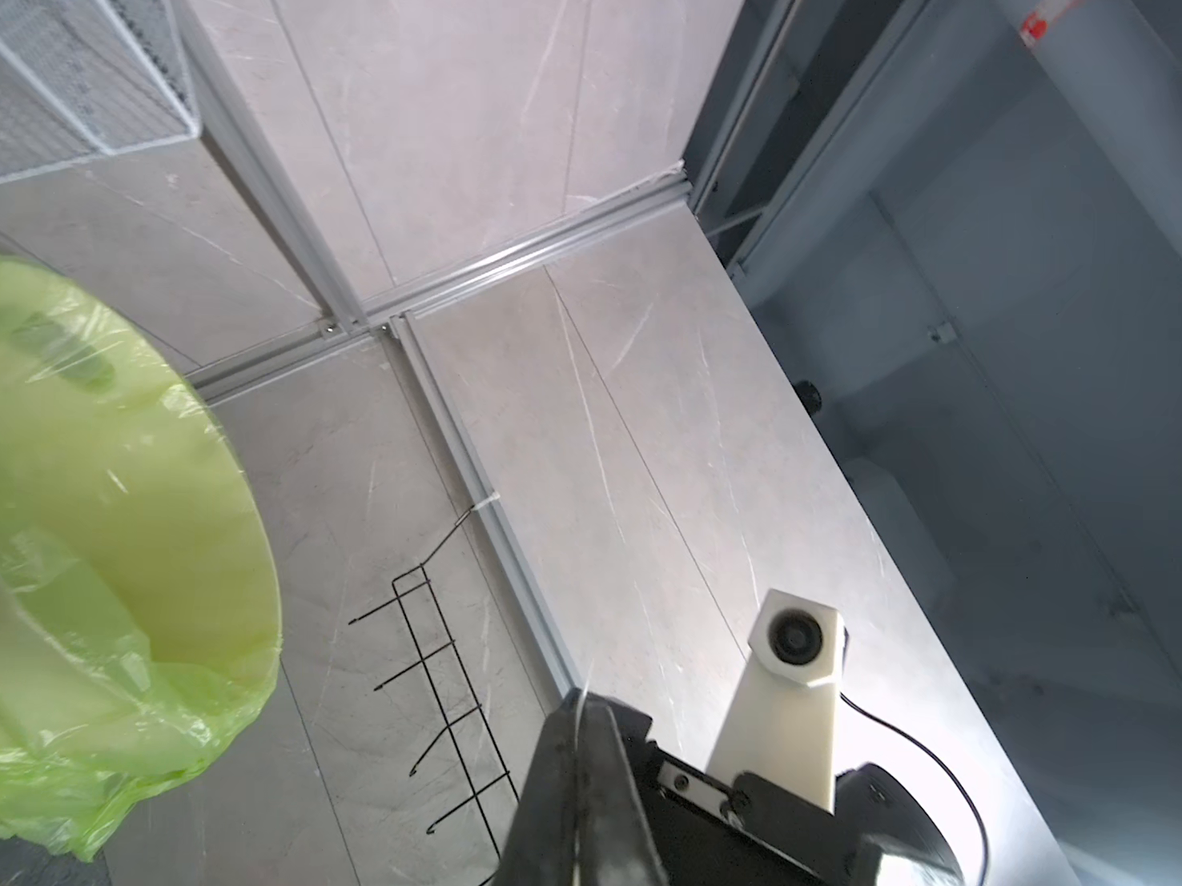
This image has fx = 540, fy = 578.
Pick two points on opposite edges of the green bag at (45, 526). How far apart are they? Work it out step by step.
True size ≈ 27.0 cm
Edges: (45, 270), (45, 845)
Size in the image = 845 - 270 = 575 px
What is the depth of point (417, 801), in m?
0.623
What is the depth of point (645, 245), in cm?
82.4
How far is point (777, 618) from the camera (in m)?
0.233
